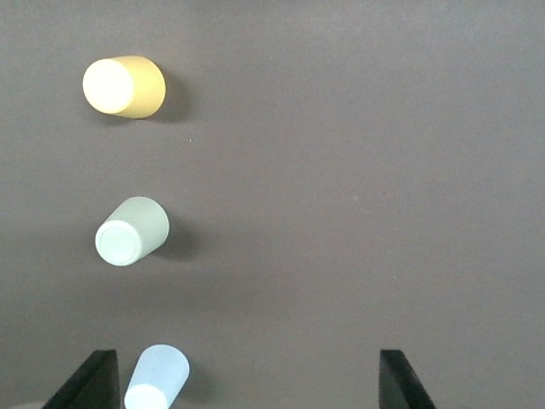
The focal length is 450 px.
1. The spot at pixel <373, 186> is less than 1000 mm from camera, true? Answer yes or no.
Yes
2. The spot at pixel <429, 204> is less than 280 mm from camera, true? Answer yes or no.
No
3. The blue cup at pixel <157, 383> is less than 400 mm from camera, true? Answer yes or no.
No
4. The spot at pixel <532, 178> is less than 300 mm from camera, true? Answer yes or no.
No
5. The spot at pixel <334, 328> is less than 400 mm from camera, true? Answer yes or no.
No
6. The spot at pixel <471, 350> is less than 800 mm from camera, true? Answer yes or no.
Yes
